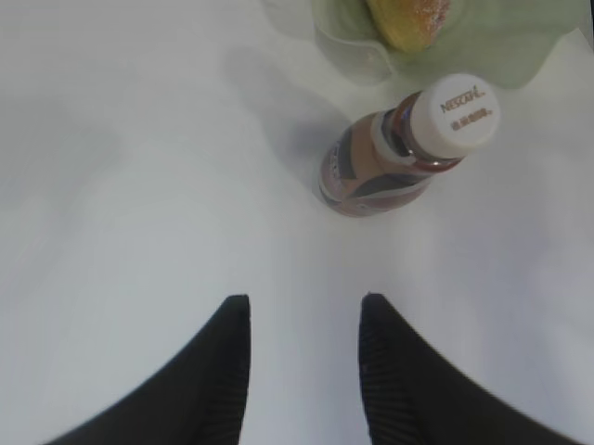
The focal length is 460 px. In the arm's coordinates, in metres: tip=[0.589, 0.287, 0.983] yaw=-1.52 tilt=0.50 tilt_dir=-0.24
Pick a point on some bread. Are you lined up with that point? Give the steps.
Bread: pixel (409, 23)
Going straight down, the gripper lands at: (254, 283)
Gap right in the image ≈ 0.098 m
Gap up in the image ≈ 0.178 m
Image right, in the arm's axes = (cos(yaw), sin(yaw)) = (cos(-1.52), sin(-1.52)) = (0.051, -0.999)
Image up, in the arm's axes = (-sin(yaw), cos(yaw)) = (0.999, 0.051)
Move = gap right · image right + gap up · image up = 0.098 · (0.051, -0.999) + 0.178 · (0.999, 0.051) = (0.183, -0.089) m
New position = tip + move = (0.589, 0.287) + (0.183, -0.089) = (0.772, 0.198) m
Distance to move = √(0.183² + (-0.089)²) = 0.203 m
Lined up (within 0.02 m)? 0.203 ≥ 0.02, so no
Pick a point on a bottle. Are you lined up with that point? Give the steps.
Bottle: pixel (384, 161)
Going straight down, the gripper lands at: (254, 283)
Gap right in the image ≈ 0.055 m
Gap up in the image ≈ 0.066 m
Image right, in the arm's axes = (cos(yaw), sin(yaw)) = (cos(-1.52), sin(-1.52)) = (0.051, -0.999)
Image up, in the arm's axes = (-sin(yaw), cos(yaw)) = (0.999, 0.051)
Move = gap right · image right + gap up · image up = 0.055 · (0.051, -0.999) + 0.066 · (0.999, 0.051) = (0.069, -0.052) m
New position = tip + move = (0.589, 0.287) + (0.069, -0.052) = (0.658, 0.235) m
Distance to move = √(0.069² + (-0.052)²) = 0.086 m
Lined up (within 0.02 m)? 0.086 ≥ 0.02, so no
